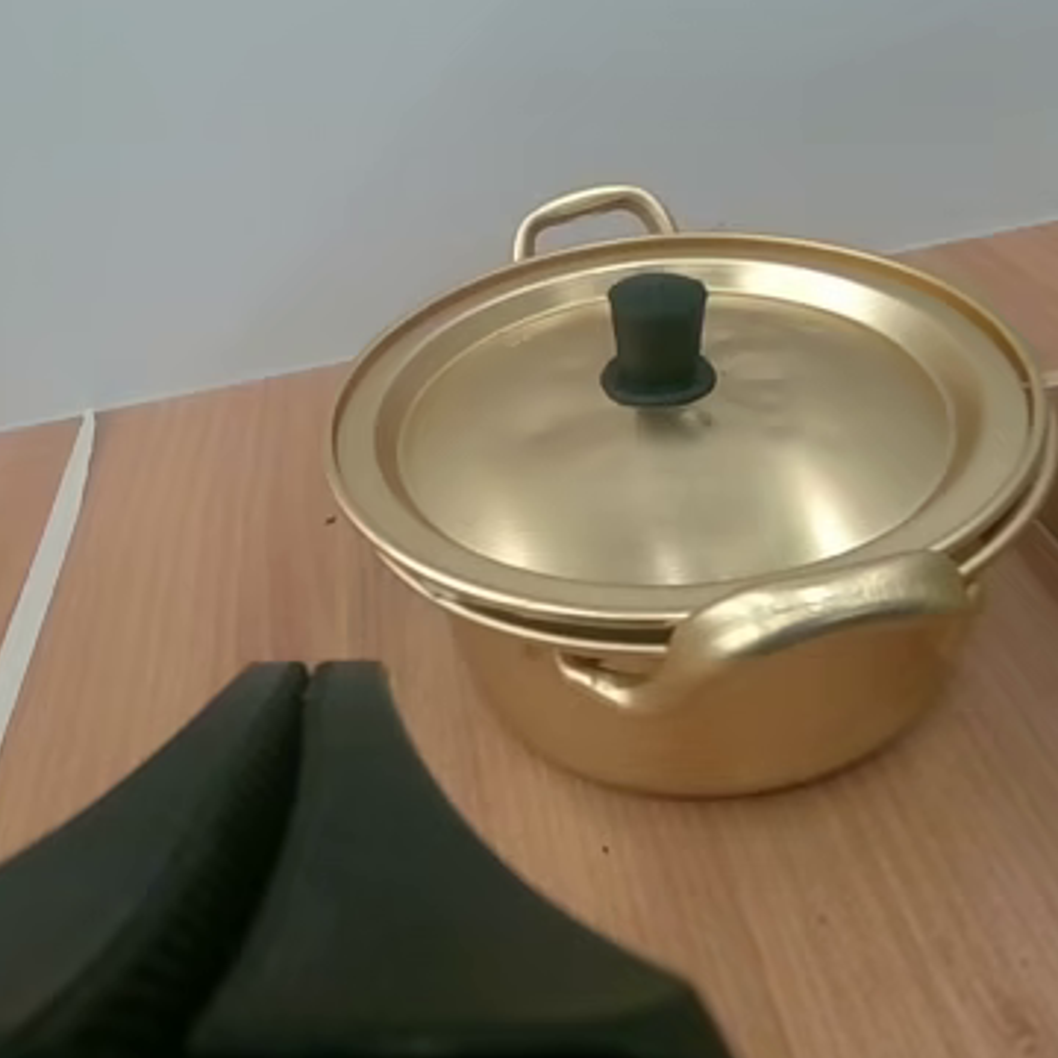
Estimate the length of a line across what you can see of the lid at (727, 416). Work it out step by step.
Actual size ≈ 16.7 cm
Edge pixels: (335, 490), (1025, 360)
Size in pixels = √((1025 - 335)² + (490 - 360)²) = 702 px
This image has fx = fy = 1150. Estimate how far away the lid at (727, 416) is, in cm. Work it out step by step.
Distance = focal length × actual size / size in pixels = 1150 × 16.7 / 702 = 27.4 cm
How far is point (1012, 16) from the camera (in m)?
0.441
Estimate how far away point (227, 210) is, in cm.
46.2
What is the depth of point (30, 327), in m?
0.483
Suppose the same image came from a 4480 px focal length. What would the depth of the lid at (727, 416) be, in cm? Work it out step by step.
Distance = focal length × actual size / size in pixels = 4480 × 16.7 / 702 = 106.6 cm
